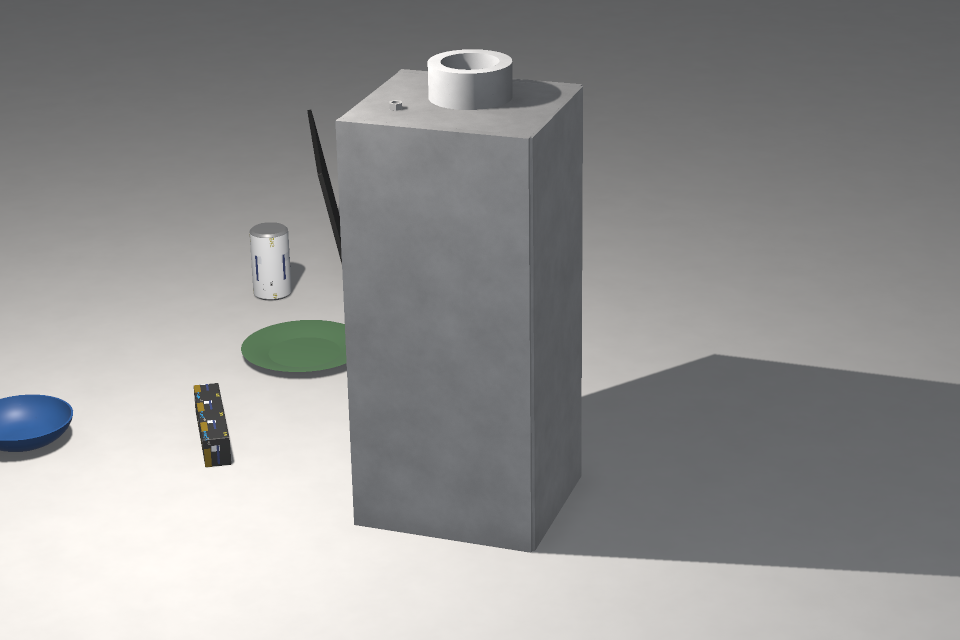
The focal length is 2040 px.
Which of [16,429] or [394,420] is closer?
[394,420]

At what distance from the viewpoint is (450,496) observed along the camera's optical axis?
8.935 feet

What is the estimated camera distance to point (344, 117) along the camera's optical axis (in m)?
2.573

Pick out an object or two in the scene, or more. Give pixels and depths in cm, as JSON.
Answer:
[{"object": "plate", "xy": [297, 346], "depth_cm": 332.9}]

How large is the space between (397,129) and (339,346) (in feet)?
2.777

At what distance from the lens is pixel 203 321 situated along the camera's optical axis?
11.280 ft

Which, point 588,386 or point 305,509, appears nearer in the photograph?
point 305,509

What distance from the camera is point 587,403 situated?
312.7cm

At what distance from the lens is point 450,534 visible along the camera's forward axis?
2.747 metres

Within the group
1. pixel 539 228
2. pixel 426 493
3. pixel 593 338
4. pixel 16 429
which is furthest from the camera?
pixel 593 338

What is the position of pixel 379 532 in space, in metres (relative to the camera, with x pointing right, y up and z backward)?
(-0.136, -0.289, -2.773)

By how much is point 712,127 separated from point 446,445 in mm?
1823

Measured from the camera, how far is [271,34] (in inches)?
199.14

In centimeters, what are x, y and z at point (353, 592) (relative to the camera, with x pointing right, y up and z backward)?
(-16.3, -35.1, -263.1)

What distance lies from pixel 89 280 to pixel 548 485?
120.3 cm

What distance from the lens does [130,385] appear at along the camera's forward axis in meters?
3.212

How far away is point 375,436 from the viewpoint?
2725 millimetres

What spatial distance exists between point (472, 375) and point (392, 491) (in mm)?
222
